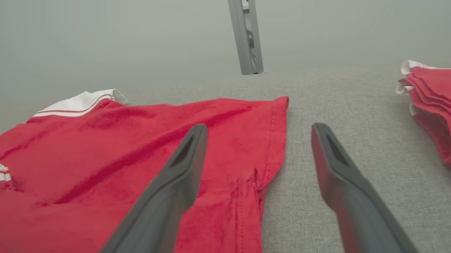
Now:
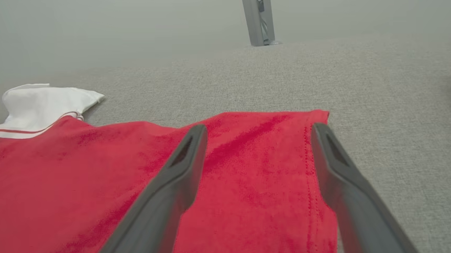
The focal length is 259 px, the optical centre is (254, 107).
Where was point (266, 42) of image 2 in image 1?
[256, 73]
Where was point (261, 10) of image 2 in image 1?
[251, 46]
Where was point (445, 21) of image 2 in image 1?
[410, 56]
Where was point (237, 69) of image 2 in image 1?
[229, 91]
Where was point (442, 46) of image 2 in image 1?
[394, 74]
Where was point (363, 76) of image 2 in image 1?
[330, 95]
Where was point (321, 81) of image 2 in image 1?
[296, 99]
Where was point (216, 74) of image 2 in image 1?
[211, 95]
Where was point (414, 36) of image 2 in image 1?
[373, 66]
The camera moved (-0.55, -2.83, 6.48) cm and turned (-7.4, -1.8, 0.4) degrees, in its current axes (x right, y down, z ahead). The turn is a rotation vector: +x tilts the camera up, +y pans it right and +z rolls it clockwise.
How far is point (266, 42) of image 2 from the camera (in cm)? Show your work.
Match in image 1: (256, 73)
Lens distortion: small
Corrected for the turn = (256, 73) rotated by (7.4, 1.8, -0.4) degrees = (264, 38)
Shift in y = 38 - 42 = -4 px, too small to triangulate
Estimated depth ≈ 71.2 cm
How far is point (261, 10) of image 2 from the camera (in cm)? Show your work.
Match in image 1: (251, 46)
Lens distortion: small
Corrected for the turn = (251, 46) rotated by (7.4, 1.8, -0.4) degrees = (259, 9)
Shift in x = 259 - 261 = -2 px, too small to triangulate
Estimated depth ≈ 66.7 cm
